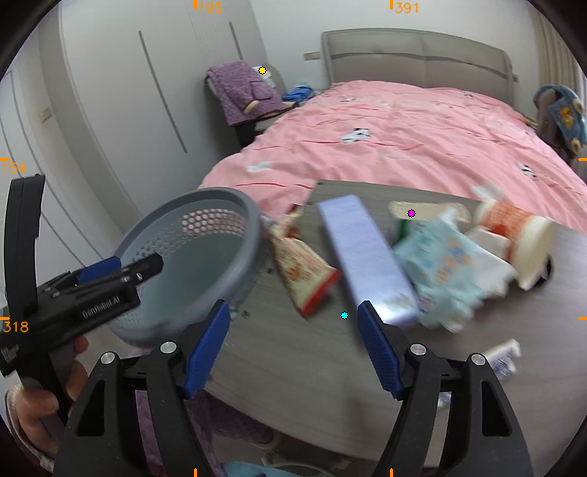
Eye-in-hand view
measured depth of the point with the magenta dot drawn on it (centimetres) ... 19.9
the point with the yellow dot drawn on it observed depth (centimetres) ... 148.6
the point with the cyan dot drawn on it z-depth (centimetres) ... 18.5
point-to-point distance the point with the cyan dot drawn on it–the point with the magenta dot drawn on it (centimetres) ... 11.7
